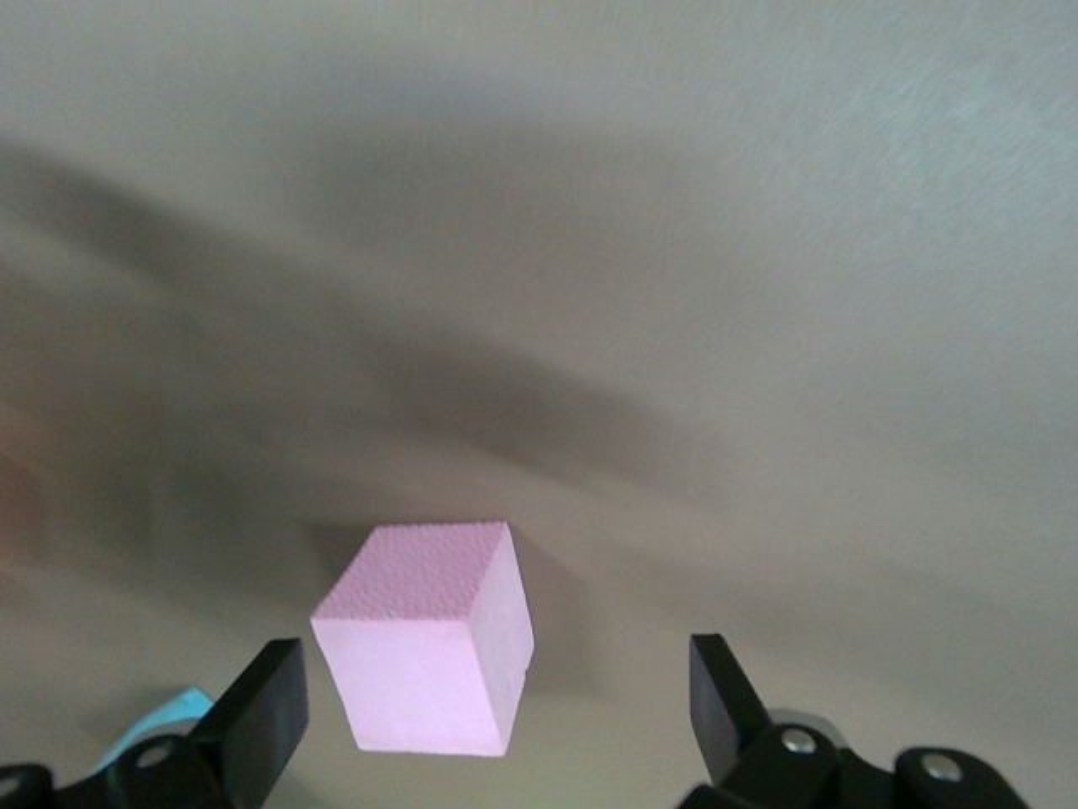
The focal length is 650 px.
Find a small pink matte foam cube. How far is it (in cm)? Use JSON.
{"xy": [425, 624], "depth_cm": 21.9}
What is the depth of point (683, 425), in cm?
23.3
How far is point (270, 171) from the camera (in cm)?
22.4
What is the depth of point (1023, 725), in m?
0.254
